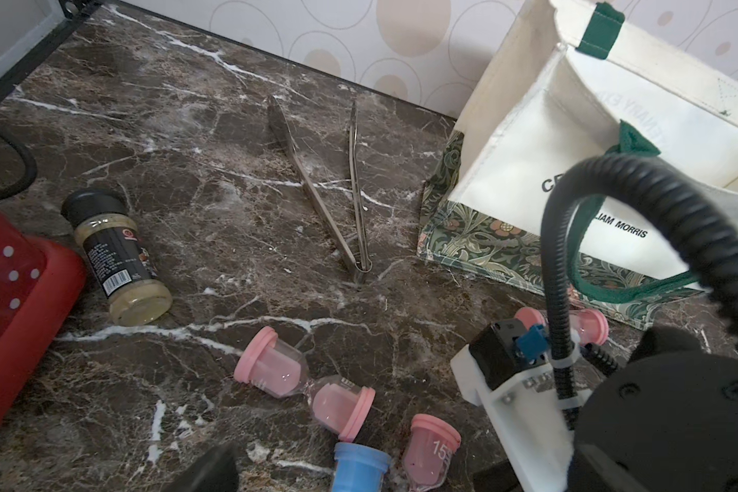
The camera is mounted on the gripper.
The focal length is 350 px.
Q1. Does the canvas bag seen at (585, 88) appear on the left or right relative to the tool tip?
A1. Right.

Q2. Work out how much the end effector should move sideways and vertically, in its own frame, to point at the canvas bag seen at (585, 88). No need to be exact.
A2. You'd move 12 cm right and 9 cm up.

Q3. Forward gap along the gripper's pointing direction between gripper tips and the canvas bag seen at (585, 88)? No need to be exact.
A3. Close to 19 cm.

